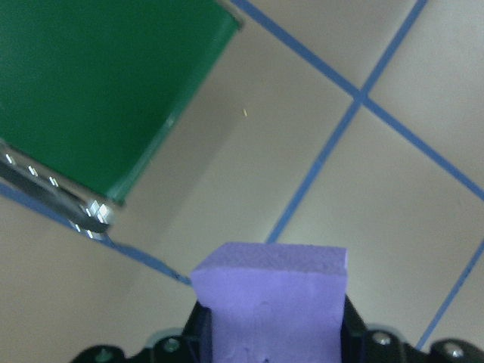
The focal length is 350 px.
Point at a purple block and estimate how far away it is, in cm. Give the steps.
Location: (274, 296)
Edge pixels: (200, 302), (343, 302)
Span in the image = 343 - 200 = 143 px
Physical span: about 5.5 cm
Depth = focal length * physical span / span in the image = 350 * 5.5 / 143 = 13.5 cm
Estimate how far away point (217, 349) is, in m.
0.14
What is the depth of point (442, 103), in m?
0.37
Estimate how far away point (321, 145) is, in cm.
34.7
